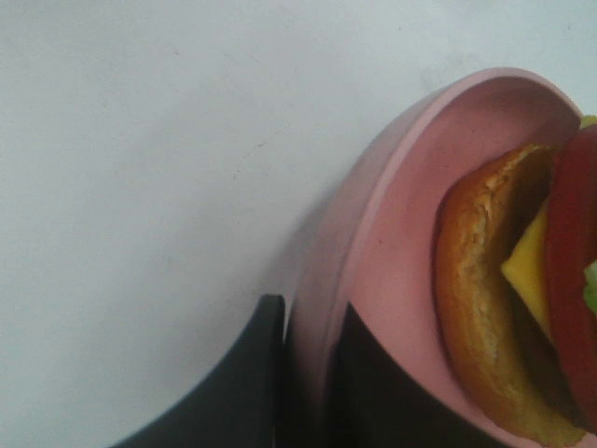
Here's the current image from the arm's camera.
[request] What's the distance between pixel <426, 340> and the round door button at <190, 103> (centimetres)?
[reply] no round door button visible
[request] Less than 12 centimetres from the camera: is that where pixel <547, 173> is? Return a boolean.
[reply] false
